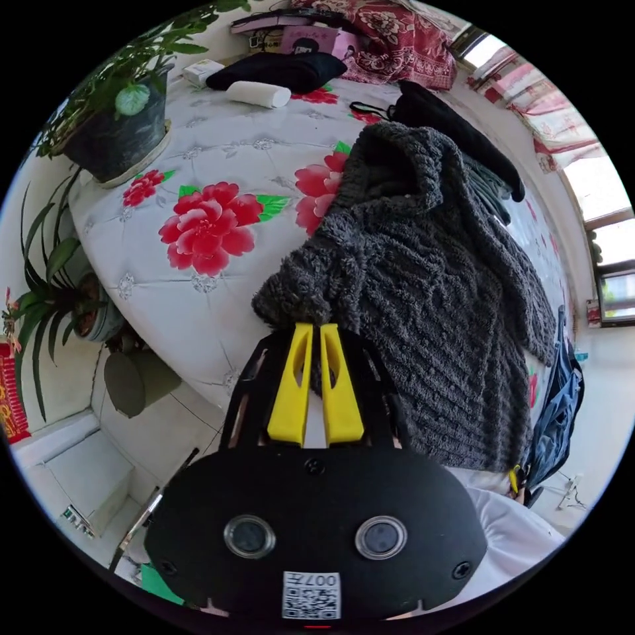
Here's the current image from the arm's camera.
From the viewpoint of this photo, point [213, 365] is 0.17 m away.
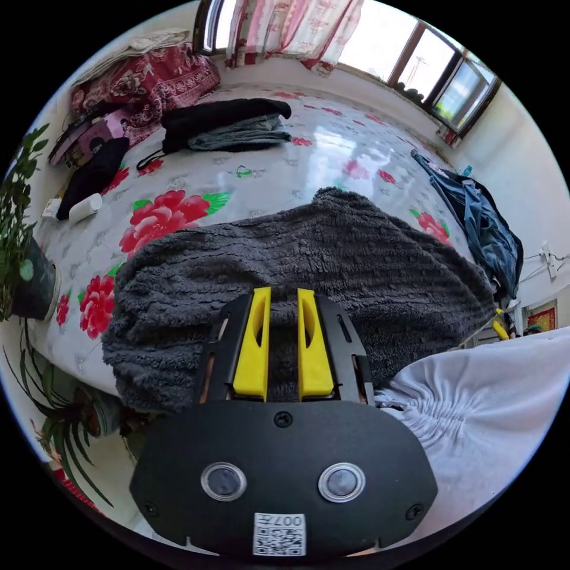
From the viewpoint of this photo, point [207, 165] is 0.30 m away.
